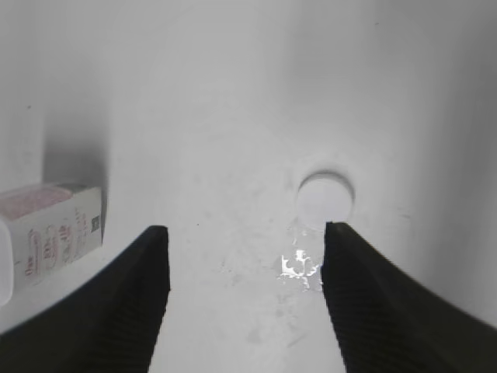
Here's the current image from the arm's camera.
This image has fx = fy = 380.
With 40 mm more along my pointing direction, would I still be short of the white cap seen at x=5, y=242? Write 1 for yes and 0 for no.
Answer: 1
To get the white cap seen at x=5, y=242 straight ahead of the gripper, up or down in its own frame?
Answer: down
